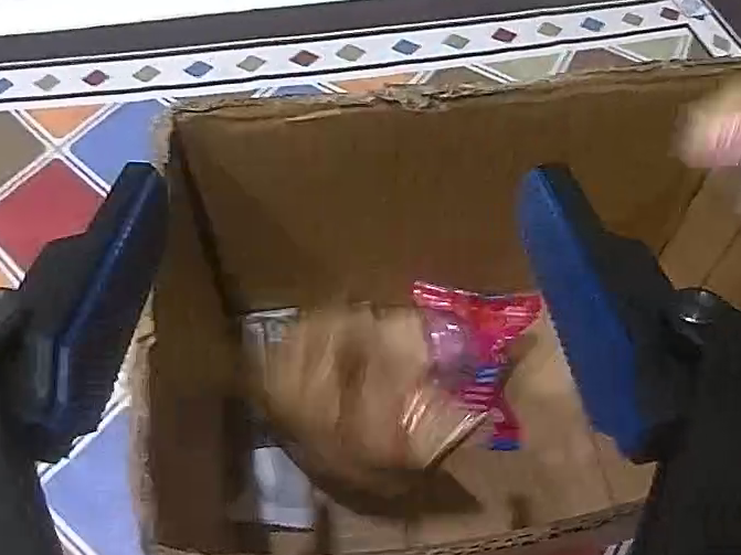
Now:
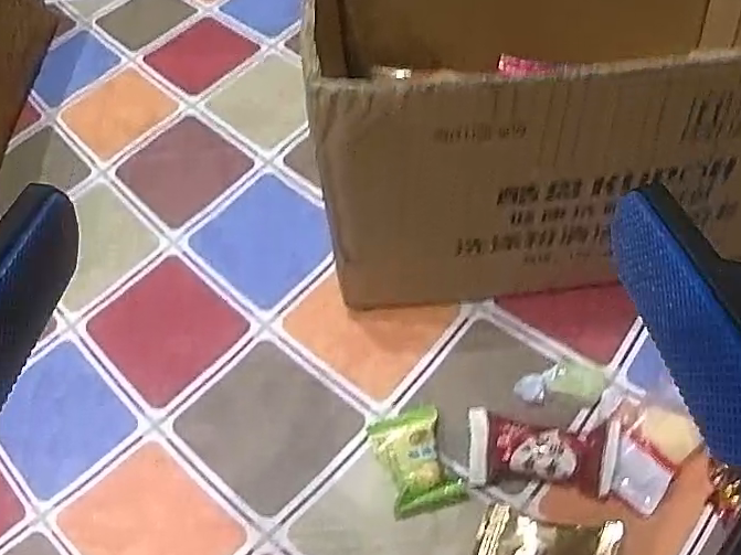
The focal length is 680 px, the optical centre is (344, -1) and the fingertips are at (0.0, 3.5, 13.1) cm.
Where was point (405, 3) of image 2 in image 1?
[292, 234]
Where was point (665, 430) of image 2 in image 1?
out of view
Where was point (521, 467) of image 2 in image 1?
out of view
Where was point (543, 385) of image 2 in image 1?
out of view
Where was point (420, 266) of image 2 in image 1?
out of view
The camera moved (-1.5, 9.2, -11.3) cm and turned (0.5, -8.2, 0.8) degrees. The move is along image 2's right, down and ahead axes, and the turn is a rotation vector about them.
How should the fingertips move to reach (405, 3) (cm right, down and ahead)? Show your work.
Match in image 1: (292, 234)
Lens distortion: small
Without the rotation = (292, 234) rotated by (-0.5, 8.2, -0.8) degrees = (393, 241)
Disparity in y = 241 − 3 = 238 px
Pixels from centre = 241 − (-1) = 242 px
Depth = (focal length × move down − pixels from centre × move ahead) / disparity = (680 × 9.2 − 242 × (-11.3)) / 238 = (6256 − (-2734.6)) / 238 = 8990.6 / 238 = 37.8 cm
Right of the camera = (x − centre x) × depth / focal length = (405 − 344) × 37.8 / 680 = 3.4 cm
Down from the camera = (y − centre y) × depth / focal length = (3 − (-1)) × 37.8 / 680 = 0.2 cm
Offset = (right, down, depth) − fingertips = (3.4, 0.2, 37.8) − (0.0, 3.5, 13.1) = (3.4, -3.3, 24.7) cm
If I closed now, would that point be between the fingertips? no
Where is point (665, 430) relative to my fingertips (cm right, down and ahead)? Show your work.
Match in image 1: out of view, so can't triangulate
Depth ≈ 22.4 cm
Right of the camera ≈ 13.7 cm
Down from the camera ≈ 18.5 cm
Offset = (right, down, depth) − fingertips = (13.7, 18.5, 22.4) − (0.0, 3.5, 13.1) = (13.7, 15.0, 9.3) cm
If I closed now, would that point be between the fingertips? no
